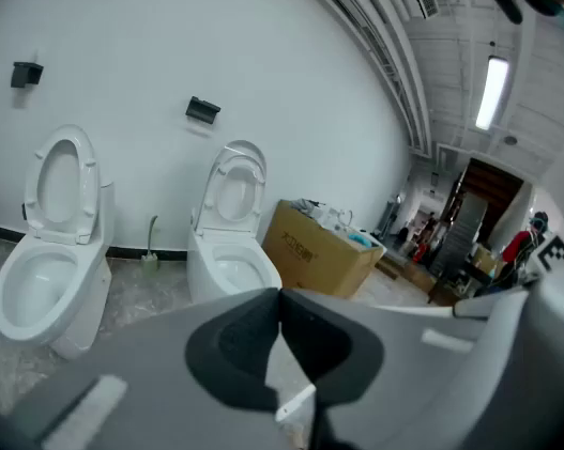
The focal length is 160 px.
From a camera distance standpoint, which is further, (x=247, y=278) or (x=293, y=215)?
(x=293, y=215)

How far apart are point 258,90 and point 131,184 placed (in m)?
1.00

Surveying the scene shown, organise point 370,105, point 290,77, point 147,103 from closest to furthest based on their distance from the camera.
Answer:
point 147,103
point 290,77
point 370,105

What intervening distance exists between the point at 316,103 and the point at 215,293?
60.33 inches

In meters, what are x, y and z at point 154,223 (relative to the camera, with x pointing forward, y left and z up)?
(0.895, 0.835, -0.009)

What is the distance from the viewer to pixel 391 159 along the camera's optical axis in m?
2.51

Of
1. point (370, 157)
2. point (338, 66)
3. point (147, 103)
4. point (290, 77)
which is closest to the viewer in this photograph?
point (147, 103)

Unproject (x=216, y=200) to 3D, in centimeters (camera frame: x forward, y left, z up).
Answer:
(80.2, 34.3, 12.6)

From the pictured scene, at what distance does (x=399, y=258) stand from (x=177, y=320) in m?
3.67

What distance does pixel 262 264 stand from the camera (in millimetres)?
841

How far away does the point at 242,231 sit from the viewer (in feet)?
3.23

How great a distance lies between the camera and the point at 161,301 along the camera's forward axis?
769mm

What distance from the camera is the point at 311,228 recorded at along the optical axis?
1.12 meters

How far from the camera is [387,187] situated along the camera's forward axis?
9.677 feet

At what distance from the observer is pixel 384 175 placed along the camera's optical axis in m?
2.58

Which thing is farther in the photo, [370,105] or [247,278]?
[370,105]

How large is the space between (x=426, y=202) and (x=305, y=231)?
4.88 m

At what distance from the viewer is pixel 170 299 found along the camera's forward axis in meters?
0.81

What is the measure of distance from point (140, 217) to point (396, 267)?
3.54m

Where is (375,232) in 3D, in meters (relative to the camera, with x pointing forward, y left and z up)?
(3.496, -2.165, -0.203)

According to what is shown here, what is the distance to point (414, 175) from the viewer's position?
396.3 cm

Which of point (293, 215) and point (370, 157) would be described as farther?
point (370, 157)

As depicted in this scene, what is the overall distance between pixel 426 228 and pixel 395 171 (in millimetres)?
1695
